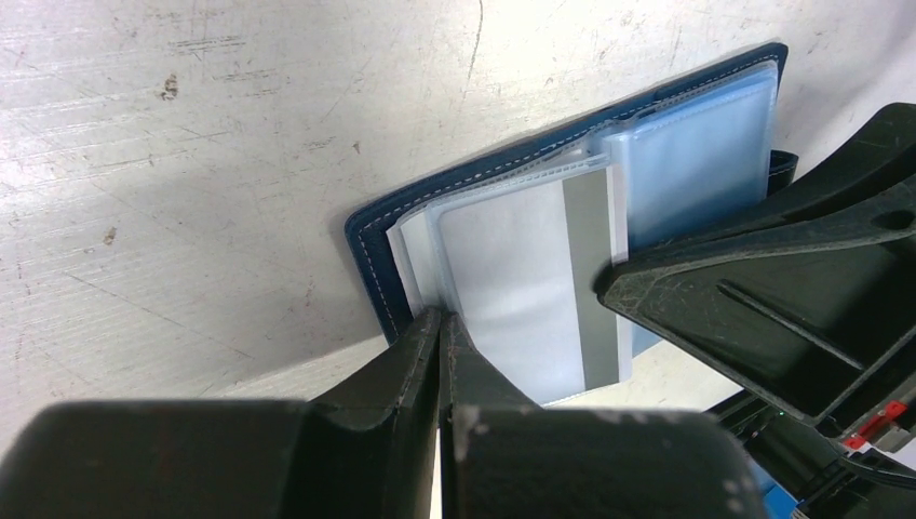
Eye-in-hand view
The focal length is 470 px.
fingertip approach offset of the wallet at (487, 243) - 0.01 m
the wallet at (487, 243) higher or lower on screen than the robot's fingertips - higher
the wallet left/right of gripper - right
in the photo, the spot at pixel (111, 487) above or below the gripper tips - below
